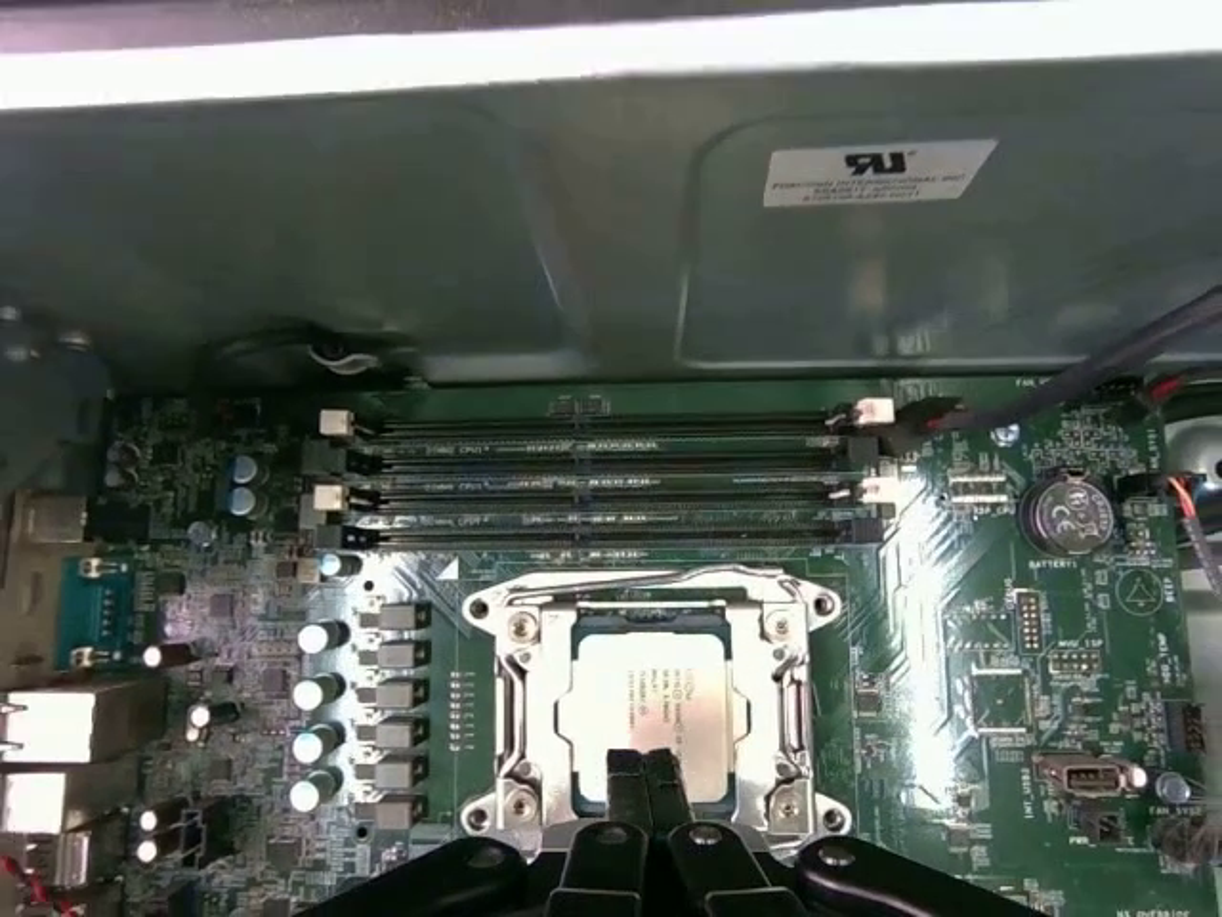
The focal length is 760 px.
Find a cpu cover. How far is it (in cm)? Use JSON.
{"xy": [653, 608], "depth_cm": 20.3}
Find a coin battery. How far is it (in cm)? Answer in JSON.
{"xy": [1068, 512], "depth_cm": 20.0}
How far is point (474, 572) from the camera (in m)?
0.211
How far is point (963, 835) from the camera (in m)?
0.195
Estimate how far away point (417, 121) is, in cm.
9.7
